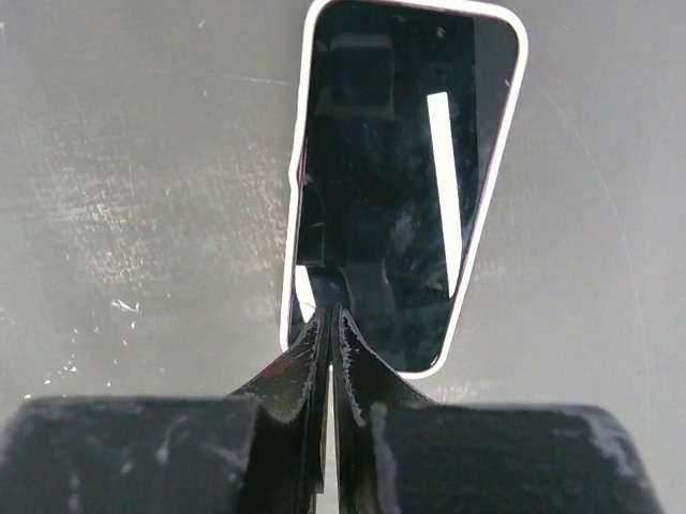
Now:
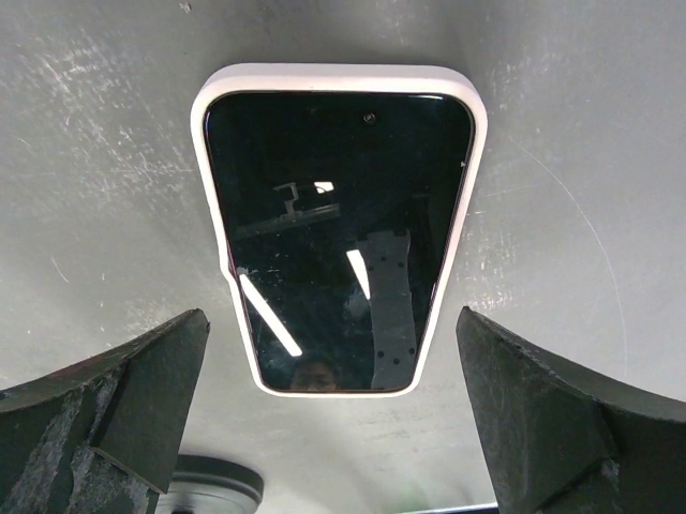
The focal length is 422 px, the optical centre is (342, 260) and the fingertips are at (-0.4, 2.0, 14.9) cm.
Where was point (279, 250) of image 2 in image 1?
[345, 158]
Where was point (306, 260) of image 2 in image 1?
[365, 174]
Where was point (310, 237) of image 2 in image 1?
[375, 146]
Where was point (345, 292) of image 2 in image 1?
[394, 217]
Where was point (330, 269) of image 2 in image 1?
[385, 187]
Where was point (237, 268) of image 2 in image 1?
[304, 175]
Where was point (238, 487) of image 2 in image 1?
out of view
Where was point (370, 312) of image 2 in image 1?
[411, 246]
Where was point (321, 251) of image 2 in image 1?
[381, 163]
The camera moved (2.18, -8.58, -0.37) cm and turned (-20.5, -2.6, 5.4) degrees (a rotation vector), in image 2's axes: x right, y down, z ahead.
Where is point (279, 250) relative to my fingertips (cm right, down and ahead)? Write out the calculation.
In image 1: (345, 158)
Lens distortion: small
Without the rotation = (345, 158) rotated by (20.5, 2.6, -5.4) degrees = (347, -26)
Disparity in y = -26 - 250 = -276 px
Pixels from centre = -26 - 260 = -286 px
Depth = (focal length * move down - pixels from centre * move ahead) / disparity = (422 * (-8.58) - (-286) * (-0.37)) / (-276) = (-3620.76 - 105.82) / (-276) = -3726.58 / (-276) = 13.5 cm
Right of the camera = (x - centre x) * depth / focal length = (279 - 342) * 13.5 / 422 = -2.0 cm
Down from the camera = (y - centre y) * depth / focal length = (250 - 260) * 13.5 / 422 = -0.3 cm
From the fingertips = (right, down, depth) - fingertips = (-2.0, -0.3, 13.5) - (-0.4, 2.0, 14.9) = (-1.6, -2.3, -1.4) cm
Would the fingertips close on that exact spot? no
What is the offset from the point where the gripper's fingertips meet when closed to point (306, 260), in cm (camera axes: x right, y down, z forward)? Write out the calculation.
In image 1: (365, 174)
Lens distortion: small
Without the rotation = (365, 174) rotated by (20.5, 2.6, -5.4) degrees = (372, -8)
Disparity in y = -8 - 260 = -268 px
Pixels from centre = -8 - 260 = -268 px
Depth = (focal length * move down - pixels from centre * move ahead) / disparity = (422 * (-8.58) - (-268) * (-0.37)) / (-268) = (-3620.76 - 99.16) / (-268) = -3719.92 / (-268) = 13.9 cm
Right of the camera = (x - centre x) * depth / focal length = (306 - 342) * 13.9 / 422 = -1.2 cm
Down from the camera = (y - centre y) * depth / focal length = (260 - 260) * 13.9 / 422 = 0.0 cm
From the fingertips = (right, down, depth) - fingertips = (-1.2, 0.0, 13.9) - (-0.4, 2.0, 14.9) = (-0.8, -2.0, -1.0) cm
Would the fingertips close on that exact spot? no
